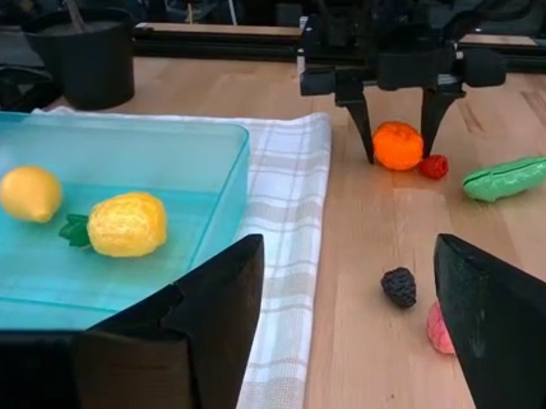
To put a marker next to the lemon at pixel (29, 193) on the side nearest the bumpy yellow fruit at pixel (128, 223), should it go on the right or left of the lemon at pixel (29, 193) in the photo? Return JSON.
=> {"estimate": "right"}
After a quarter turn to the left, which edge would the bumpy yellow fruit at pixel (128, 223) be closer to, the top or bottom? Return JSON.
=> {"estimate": "bottom"}
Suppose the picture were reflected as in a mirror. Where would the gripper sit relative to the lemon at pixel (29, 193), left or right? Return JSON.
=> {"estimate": "left"}
